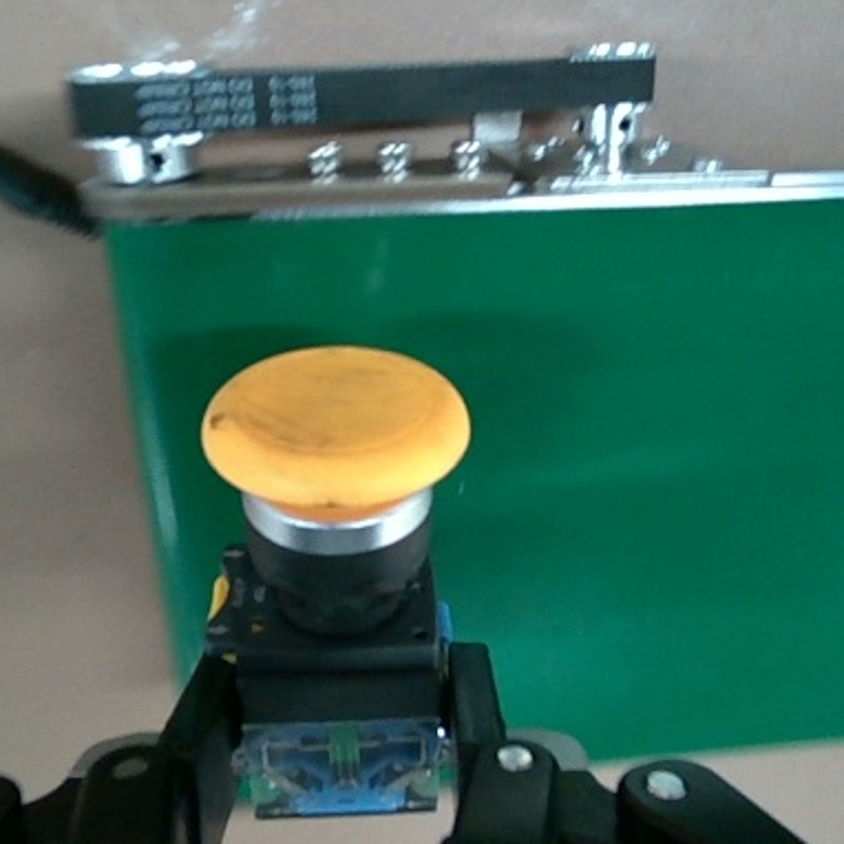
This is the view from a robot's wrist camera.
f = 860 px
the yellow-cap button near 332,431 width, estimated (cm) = 4
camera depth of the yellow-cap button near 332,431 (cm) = 12
